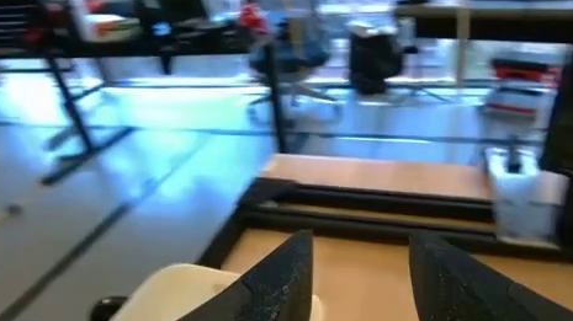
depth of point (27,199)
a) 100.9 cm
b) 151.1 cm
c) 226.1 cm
c
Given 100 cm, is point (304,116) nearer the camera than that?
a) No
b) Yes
a
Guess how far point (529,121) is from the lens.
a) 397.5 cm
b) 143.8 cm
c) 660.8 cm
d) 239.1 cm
d
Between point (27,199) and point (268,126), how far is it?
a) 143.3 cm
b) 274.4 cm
a
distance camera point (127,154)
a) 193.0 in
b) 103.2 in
b
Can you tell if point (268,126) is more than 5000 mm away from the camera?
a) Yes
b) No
b
